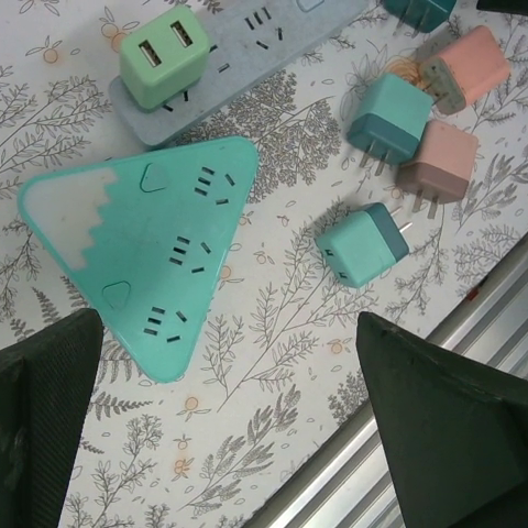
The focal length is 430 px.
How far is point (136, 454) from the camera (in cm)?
27.7
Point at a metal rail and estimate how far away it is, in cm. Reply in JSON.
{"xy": [492, 330], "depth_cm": 32.8}
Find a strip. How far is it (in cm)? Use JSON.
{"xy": [244, 50], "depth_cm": 25.4}
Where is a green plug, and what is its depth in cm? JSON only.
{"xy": [164, 56], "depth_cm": 20.0}
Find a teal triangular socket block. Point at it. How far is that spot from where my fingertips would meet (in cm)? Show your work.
Where the fingertips would meet: pixel (227, 319), depth ≈ 14.9 cm
Teal triangular socket block: pixel (140, 248), depth ≈ 23.4 cm
Forward = object depth - fingertip depth = 23.4 - 14.9 = 8.5 cm
Right of the fingertips ≈ -4.6 cm
Down from the fingertips ≈ -2.8 cm
Distance = sqrt(forward^2 + right^2 + down^2) = sqrt(8.5^2 + (-4.6)^2 + (-2.8)^2) = 10.1 cm
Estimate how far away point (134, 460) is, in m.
0.28
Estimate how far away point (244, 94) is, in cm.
28.3
